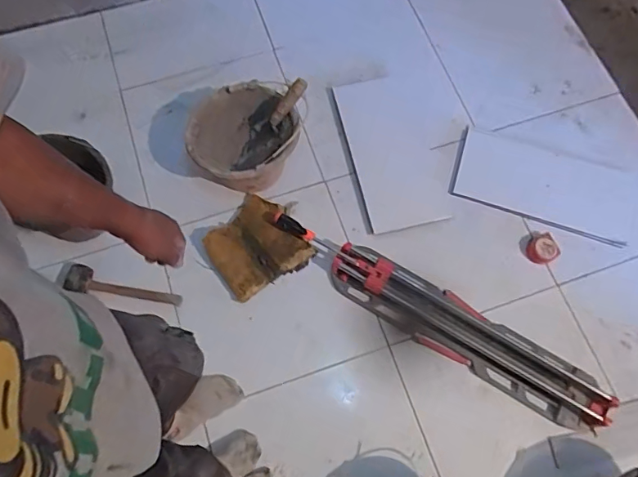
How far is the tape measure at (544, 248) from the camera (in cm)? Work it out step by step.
Edges: (524, 251), (560, 251)
Actual size ≈ 9.9 cm
Apparent size = 560 - 524 = 36 px
Focal length ≈ 480 px
Depth = focal length · actual size / apparent size = 480 · 9.9 / 36 = 132.0 cm
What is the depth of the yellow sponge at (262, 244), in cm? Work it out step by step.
Edges: (206, 256), (296, 203)
Actual size ≈ 28.6 cm
Apparent size = √((296 - 206)² + (256 - 203)²) = 104 px
Depth = focal length · actual size / apparent size = 480 · 28.6 / 104 = 132.0 cm
